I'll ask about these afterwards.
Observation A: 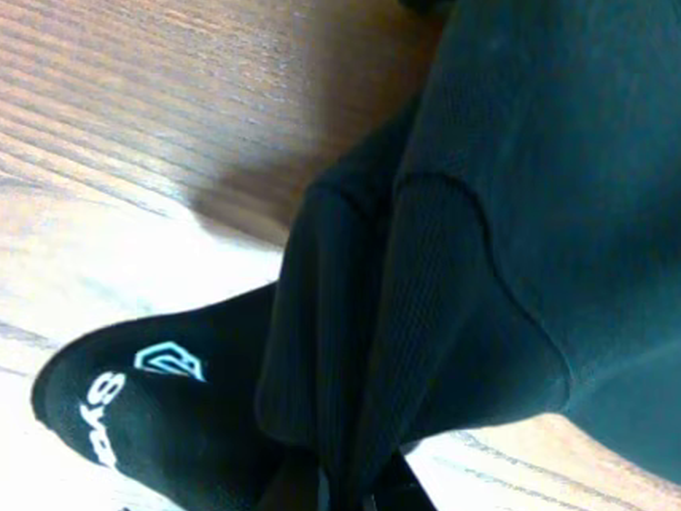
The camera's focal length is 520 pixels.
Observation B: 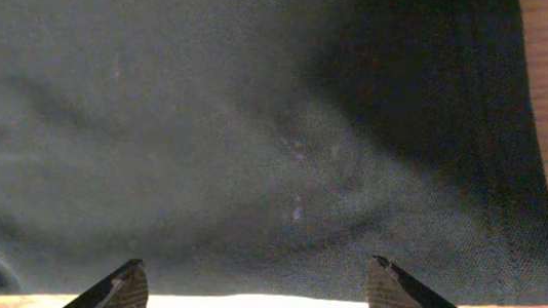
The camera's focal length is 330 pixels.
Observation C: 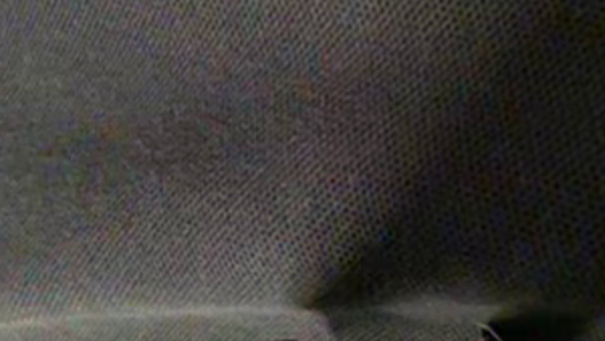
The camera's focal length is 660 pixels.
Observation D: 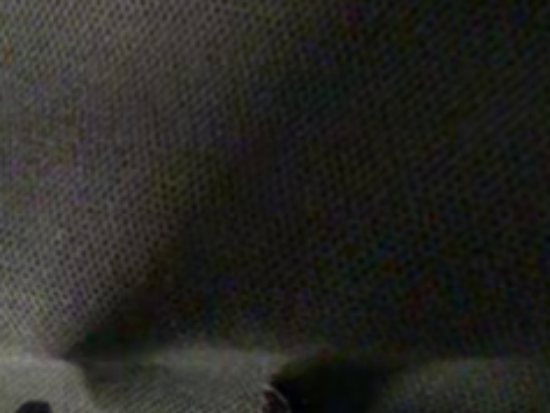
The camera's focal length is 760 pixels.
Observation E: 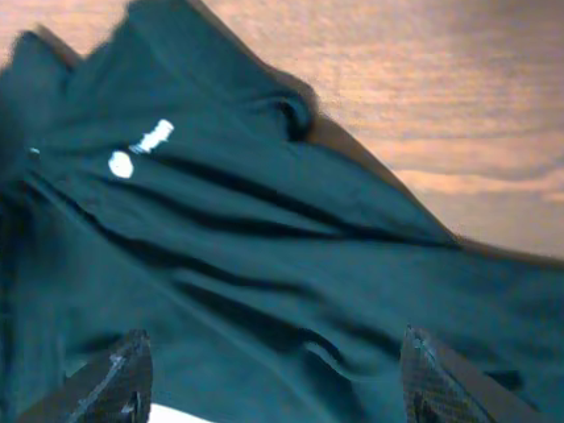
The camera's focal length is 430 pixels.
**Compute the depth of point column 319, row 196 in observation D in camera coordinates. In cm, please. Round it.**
8

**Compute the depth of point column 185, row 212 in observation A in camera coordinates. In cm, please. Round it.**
22

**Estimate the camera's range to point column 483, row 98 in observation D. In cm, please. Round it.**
7

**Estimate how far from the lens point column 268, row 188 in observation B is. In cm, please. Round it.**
15

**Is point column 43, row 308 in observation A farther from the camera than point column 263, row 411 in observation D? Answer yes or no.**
Yes

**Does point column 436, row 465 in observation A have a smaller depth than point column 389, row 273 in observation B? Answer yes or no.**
No

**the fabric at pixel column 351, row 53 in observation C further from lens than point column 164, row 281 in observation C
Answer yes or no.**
No

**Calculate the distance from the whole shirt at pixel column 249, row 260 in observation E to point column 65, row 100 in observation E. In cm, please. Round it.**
25

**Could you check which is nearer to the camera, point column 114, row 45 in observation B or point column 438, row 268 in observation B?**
point column 438, row 268 in observation B

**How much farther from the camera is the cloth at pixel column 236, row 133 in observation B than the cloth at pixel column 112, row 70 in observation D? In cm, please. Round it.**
7

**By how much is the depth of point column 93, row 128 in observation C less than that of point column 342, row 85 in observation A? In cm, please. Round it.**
10

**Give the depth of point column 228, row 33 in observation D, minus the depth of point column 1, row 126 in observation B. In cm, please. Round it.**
-11

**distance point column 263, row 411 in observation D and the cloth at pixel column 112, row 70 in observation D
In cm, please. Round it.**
5

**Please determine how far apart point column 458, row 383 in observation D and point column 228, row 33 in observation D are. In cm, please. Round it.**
5

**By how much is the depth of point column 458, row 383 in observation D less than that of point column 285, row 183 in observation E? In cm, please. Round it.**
30

